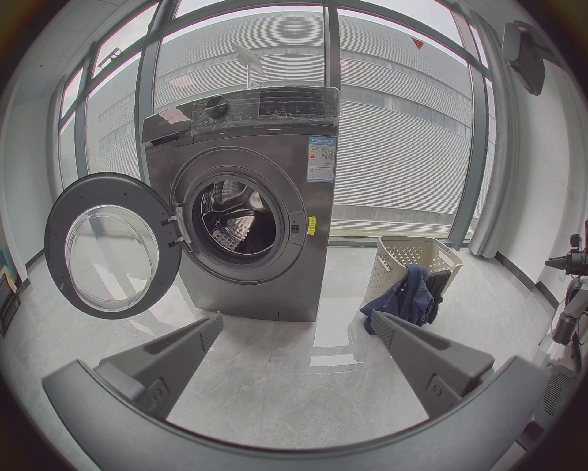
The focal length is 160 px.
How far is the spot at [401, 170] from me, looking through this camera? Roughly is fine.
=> Maybe 1.08 meters.
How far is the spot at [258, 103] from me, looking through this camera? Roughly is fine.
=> Maybe 0.31 meters.
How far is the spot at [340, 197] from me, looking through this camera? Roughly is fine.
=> Maybe 1.20 meters.
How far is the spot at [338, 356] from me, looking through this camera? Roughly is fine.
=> Maybe 0.52 meters.
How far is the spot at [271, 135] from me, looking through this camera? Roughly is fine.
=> Maybe 0.34 meters.
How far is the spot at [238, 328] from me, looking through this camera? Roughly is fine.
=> Maybe 0.63 meters.
